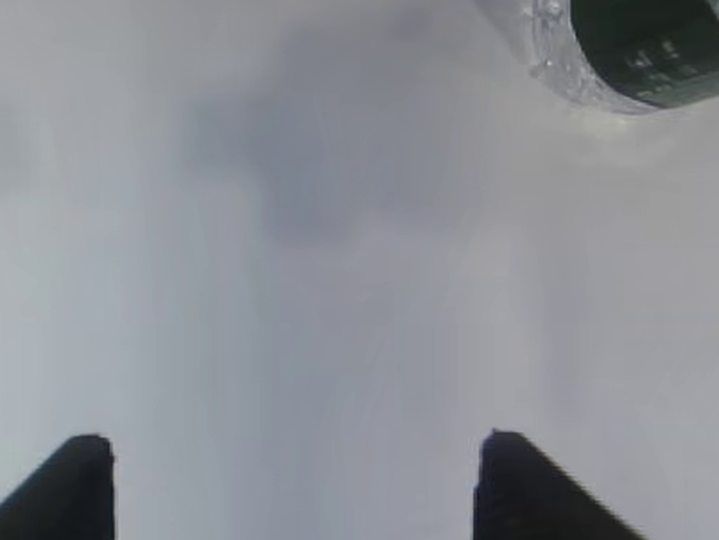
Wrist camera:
1. Less than 20cm from the camera: is that where point column 160, row 122 is?
Nope
2. which one is more distant point column 626, row 262 or point column 54, row 83
Point column 626, row 262
3. What depth does the camera see point column 366, row 341 at? No need to be exact.
26cm
4. Calculate the distance from point column 497, row 90 to point column 680, row 501. No need to be exact.
14cm
5. What's the depth of point column 411, row 356 in this frame? No need to be exact.
26cm
6. Estimate how far point column 160, row 122 lies from point column 626, row 262 in the physical scene. No need to be exact.
15cm
7. what is distance of point column 497, row 90 to the camera
No need to be exact.
27cm
8. What is the distance between the camera and point column 680, row 501? No need to be exact.
29cm
